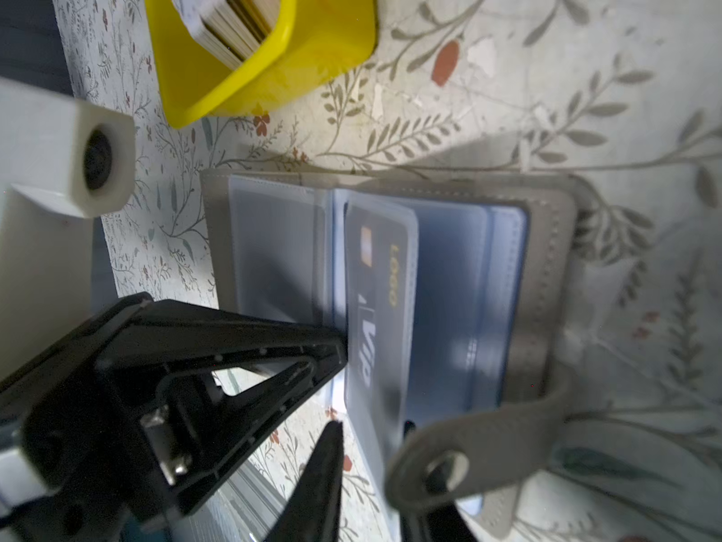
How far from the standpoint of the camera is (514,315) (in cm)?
7.8

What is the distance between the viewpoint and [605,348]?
7.2cm

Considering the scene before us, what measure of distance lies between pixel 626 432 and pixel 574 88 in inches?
3.05

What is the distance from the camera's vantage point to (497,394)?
0.085 metres

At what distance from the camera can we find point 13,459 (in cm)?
7.1

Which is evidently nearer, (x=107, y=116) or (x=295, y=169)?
(x=107, y=116)

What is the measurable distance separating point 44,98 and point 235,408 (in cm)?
11.8

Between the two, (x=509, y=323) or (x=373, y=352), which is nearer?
(x=509, y=323)

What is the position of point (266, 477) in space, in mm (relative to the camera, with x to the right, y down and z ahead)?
(-73, 149, 240)

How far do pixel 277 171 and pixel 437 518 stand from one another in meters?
0.139

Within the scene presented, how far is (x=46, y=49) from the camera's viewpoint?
1.688ft

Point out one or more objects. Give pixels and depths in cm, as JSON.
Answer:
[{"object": "card holder", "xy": [543, 282], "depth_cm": 7.3}]

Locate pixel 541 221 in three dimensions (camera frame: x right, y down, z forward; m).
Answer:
(0.044, -0.011, 0.071)

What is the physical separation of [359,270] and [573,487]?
8.5cm

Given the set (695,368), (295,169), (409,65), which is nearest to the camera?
(695,368)

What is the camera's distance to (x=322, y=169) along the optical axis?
12.9 cm

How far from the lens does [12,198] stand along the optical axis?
0.085m

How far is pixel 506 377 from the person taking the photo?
0.083 m
